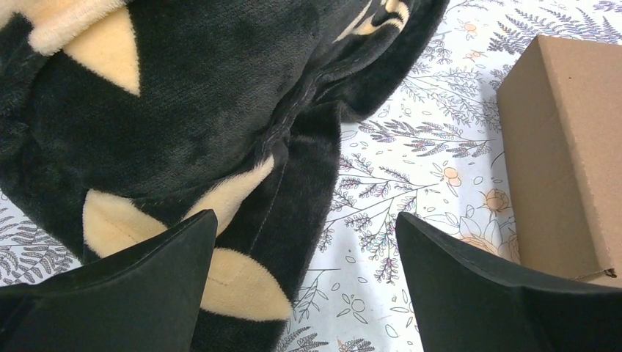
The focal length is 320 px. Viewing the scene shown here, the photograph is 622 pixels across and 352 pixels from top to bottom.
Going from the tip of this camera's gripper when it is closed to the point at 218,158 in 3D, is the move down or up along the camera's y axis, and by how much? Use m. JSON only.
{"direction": "up", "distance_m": 0.032}

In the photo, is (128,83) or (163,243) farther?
(128,83)

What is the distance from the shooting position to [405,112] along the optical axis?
0.276 metres

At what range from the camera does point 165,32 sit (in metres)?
0.153

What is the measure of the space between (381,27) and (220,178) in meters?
0.203

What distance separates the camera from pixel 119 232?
0.619ft

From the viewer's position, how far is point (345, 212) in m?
0.228

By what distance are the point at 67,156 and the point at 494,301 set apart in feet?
0.702

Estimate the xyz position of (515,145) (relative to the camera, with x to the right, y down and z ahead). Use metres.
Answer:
(0.158, -0.026, 0.243)

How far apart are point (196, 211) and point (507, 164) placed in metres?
0.235

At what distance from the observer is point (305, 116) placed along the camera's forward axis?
0.254m

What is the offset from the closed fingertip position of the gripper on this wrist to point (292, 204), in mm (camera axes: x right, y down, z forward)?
(-12, -1, 75)

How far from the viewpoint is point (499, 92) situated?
283 mm

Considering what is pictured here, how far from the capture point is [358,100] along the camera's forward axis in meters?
0.264

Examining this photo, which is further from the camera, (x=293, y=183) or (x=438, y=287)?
(x=293, y=183)

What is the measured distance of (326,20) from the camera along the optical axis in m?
0.205

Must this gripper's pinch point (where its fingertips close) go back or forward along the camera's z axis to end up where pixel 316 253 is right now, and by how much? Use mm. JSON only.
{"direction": "forward", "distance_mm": 64}

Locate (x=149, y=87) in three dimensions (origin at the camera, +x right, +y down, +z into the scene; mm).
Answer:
(-84, -47, 162)

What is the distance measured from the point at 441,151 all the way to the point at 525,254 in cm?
9.5

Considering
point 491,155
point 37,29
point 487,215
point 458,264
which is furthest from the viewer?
point 491,155

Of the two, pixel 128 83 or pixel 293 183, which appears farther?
pixel 293 183

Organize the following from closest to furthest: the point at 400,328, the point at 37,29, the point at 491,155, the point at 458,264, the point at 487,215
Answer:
1. the point at 458,264
2. the point at 37,29
3. the point at 400,328
4. the point at 487,215
5. the point at 491,155

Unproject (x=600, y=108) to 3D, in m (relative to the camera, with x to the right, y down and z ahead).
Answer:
(0.185, -0.046, 0.201)

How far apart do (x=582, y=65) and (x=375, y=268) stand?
205 millimetres

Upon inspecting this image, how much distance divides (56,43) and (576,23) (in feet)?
1.544

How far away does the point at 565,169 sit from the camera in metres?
0.186

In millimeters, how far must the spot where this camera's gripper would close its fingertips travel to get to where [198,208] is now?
78
